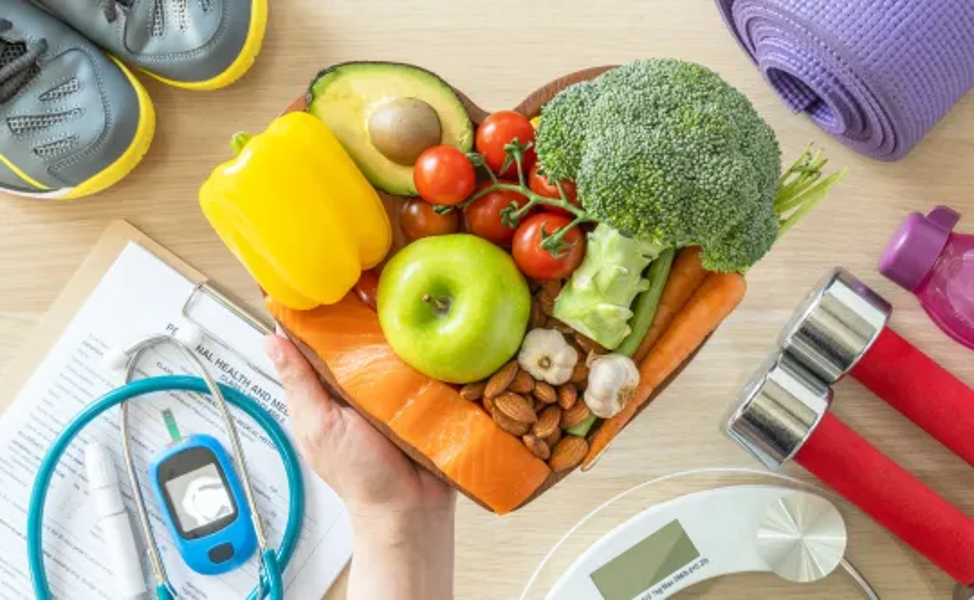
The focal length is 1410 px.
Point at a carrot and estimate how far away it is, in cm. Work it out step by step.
Position in the image: (673, 350)
Edges: (583, 469), (735, 274)
Apparent span = sqrt((735 - 583)^2 + (469 - 274)^2) = 247 px
Actual span: about 12.7 cm
Distance from the camera = focal length * actual span / apparent span = 1410 * 12.7 / 247 = 72.5 cm
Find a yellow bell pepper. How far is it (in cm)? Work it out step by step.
Position in the image: (298, 213)
Edges: (246, 139), (350, 289)
Apparent span = sqrt((350 - 246)^2 + (289 - 139)^2) = 183 px
Actual span: about 9.3 cm
Distance from the camera = focal length * actual span / apparent span = 1410 * 9.3 / 183 = 71.7 cm
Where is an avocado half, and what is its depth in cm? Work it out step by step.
Position in the image: (372, 96)
Edges: (309, 92), (473, 139)
Apparent span = sqrt((473 - 309)^2 + (139 - 92)^2) = 171 px
Actual span: about 8.9 cm
Distance from the camera = focal length * actual span / apparent span = 1410 * 8.9 / 171 = 73.4 cm
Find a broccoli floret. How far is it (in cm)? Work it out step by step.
Position in the image: (670, 159)
Edges: (552, 100), (778, 217)
Apparent span = sqrt((778 - 552)^2 + (217 - 100)^2) = 254 px
Actual span: about 12.2 cm
Distance from the camera = focal length * actual span / apparent span = 1410 * 12.2 / 254 = 67.7 cm
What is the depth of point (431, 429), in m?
0.726
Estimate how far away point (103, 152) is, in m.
0.818
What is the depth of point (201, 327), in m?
0.831
